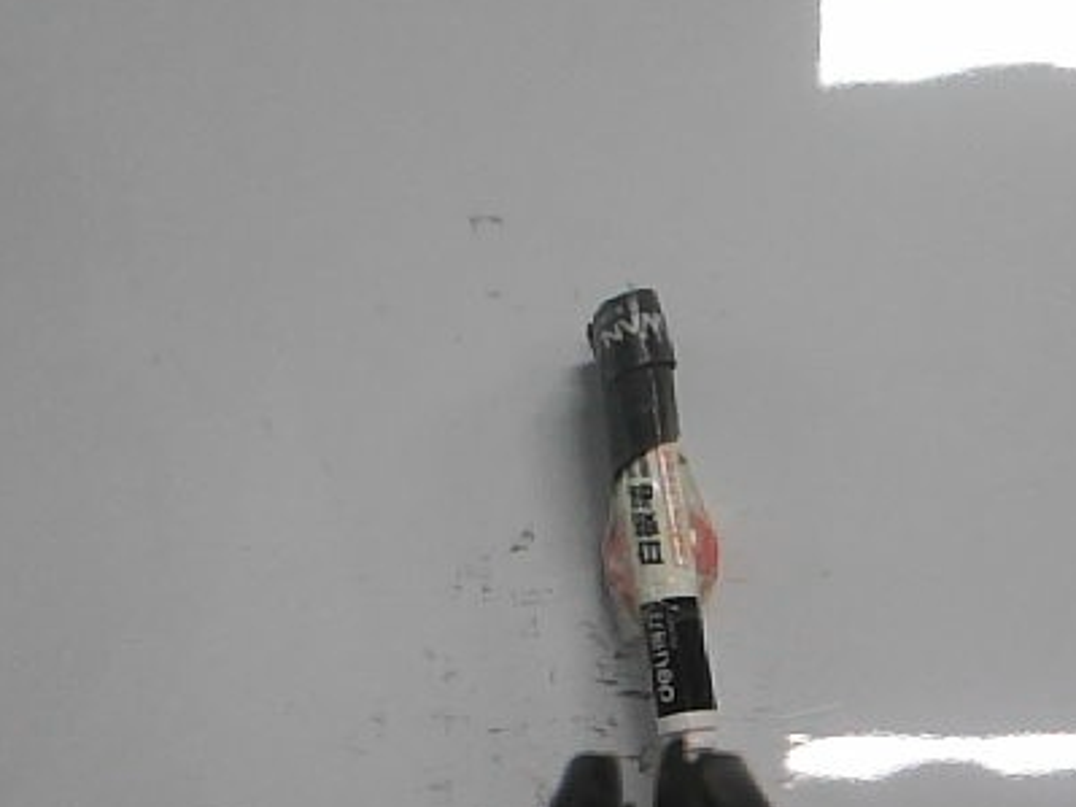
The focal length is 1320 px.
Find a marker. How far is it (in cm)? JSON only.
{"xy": [656, 551], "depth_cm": 32.1}
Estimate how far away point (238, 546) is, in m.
0.349
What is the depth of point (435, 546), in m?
0.348
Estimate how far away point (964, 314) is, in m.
0.357
